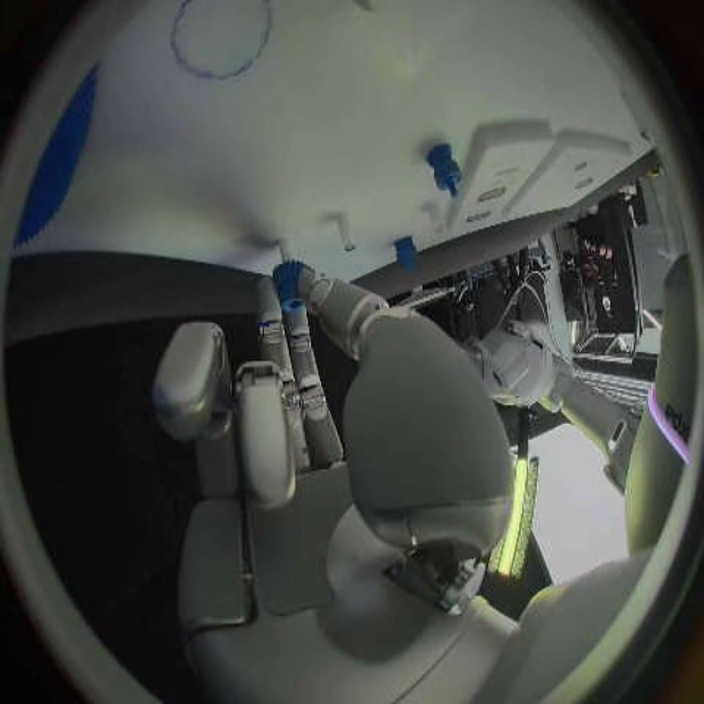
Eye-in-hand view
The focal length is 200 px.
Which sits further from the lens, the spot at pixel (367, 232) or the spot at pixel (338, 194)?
the spot at pixel (367, 232)
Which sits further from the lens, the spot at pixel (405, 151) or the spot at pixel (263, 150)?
the spot at pixel (405, 151)
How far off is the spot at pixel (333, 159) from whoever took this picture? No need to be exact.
0.07m
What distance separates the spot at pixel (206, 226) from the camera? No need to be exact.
0.08m
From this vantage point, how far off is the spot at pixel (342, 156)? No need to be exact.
0.07m
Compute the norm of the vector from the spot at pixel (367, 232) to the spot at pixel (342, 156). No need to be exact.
0.08m
